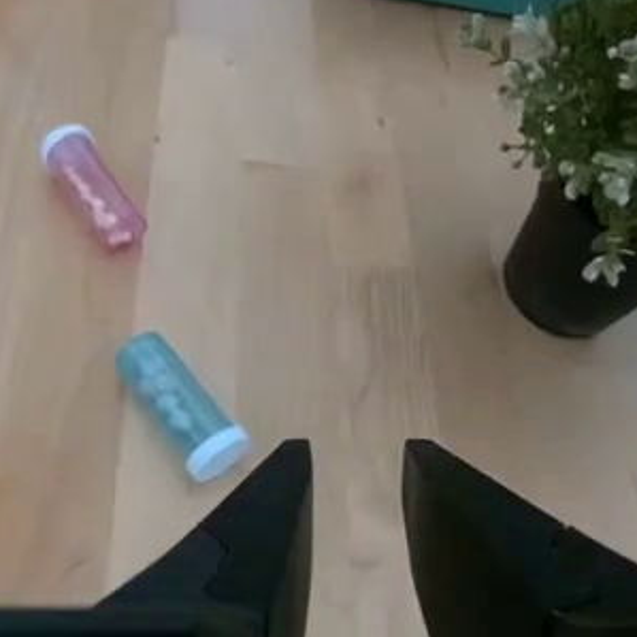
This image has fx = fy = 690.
The real width of the light blue bottle at pixel 211,439 is roughly 0.02 metres.
Looking at the pink bottle at pixel 99,197 and the light blue bottle at pixel 211,439, the one further back is the pink bottle.
End to end, the light blue bottle at pixel 211,439 spans about 0.07 metres.
